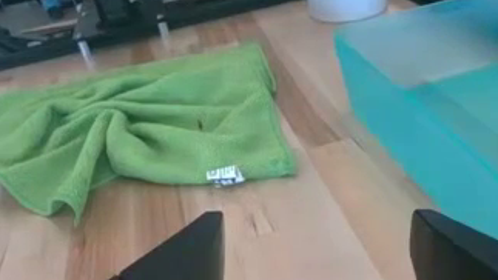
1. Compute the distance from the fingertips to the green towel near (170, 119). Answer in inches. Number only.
14.2
